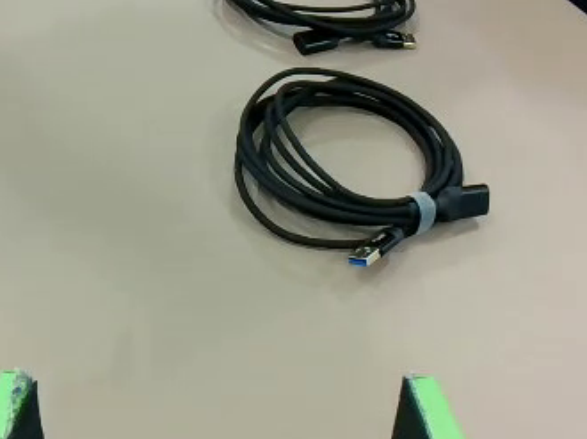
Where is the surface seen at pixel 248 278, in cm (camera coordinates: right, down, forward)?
(-2.2, 2.9, 32.1)

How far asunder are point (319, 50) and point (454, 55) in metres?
0.111

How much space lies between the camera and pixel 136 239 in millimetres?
328

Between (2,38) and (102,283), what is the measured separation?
0.796 feet

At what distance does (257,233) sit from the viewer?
0.341 meters

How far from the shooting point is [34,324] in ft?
0.933

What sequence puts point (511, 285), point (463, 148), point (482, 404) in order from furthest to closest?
point (463, 148), point (511, 285), point (482, 404)

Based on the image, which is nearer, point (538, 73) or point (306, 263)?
point (306, 263)

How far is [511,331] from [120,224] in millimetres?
213

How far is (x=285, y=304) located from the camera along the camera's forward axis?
12.33 inches

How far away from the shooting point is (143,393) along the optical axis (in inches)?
10.66

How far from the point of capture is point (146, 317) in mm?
298

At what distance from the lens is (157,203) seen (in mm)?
346

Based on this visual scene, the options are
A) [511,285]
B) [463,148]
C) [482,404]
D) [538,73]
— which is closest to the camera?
[482,404]

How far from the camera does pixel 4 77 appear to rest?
0.403 m

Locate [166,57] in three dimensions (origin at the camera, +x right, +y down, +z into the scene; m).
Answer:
(-0.087, -0.114, 0.436)

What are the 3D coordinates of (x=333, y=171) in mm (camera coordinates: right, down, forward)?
(24, -28, 379)

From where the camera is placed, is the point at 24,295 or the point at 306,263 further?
the point at 306,263

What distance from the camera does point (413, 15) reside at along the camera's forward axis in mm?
518

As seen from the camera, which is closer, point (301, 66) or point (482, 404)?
point (482, 404)

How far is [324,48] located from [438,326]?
0.234 m

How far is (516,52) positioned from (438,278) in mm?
260

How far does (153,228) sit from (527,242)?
8.38 inches
